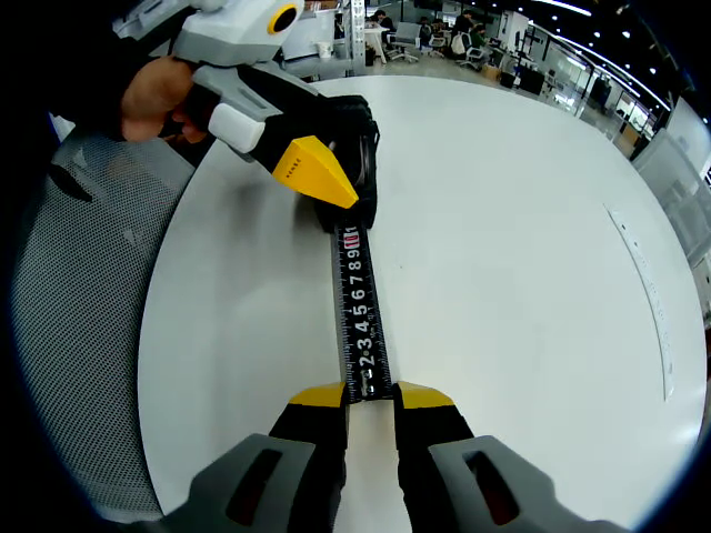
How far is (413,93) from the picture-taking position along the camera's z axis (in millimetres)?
322

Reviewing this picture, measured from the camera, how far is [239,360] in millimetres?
133

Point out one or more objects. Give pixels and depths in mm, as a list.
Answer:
- blade [358,312]: 135 mm

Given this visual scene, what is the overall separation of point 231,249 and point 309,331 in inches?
3.97

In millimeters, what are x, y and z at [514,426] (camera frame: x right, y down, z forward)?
(97, 100, 105)

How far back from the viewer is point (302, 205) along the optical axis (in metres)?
0.192

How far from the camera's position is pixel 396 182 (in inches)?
7.95

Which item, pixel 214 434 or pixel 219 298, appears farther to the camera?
pixel 219 298

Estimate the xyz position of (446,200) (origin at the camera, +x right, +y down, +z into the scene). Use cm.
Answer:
(7.1, -6.3, 19.0)

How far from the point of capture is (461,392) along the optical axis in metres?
0.120

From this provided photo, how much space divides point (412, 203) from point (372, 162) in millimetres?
65

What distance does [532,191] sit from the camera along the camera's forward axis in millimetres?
200

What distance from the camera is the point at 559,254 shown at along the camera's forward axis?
0.532 ft

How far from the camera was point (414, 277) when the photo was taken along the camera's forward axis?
0.516 ft

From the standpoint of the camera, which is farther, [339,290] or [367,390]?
[339,290]

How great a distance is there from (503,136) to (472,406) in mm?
343

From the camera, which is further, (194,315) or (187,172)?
(187,172)

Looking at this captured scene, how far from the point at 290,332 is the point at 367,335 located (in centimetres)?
5.1
